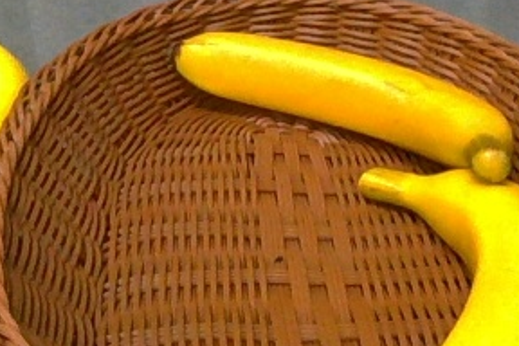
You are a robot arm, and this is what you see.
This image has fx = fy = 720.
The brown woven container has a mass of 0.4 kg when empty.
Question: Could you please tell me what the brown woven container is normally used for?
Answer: It is normally used for holding or carrying things.

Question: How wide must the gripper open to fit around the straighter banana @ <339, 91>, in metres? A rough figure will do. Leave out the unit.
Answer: 0.04

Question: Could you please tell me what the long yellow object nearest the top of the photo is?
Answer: It looks like a banana.

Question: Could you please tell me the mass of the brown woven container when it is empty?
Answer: Its mass when empty is 0.4 kg.

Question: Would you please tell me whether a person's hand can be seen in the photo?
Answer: No, no hand can be seen in the photo.

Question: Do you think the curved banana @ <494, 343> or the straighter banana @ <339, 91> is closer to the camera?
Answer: curved banana

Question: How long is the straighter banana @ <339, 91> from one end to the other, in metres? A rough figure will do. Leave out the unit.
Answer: 0.18

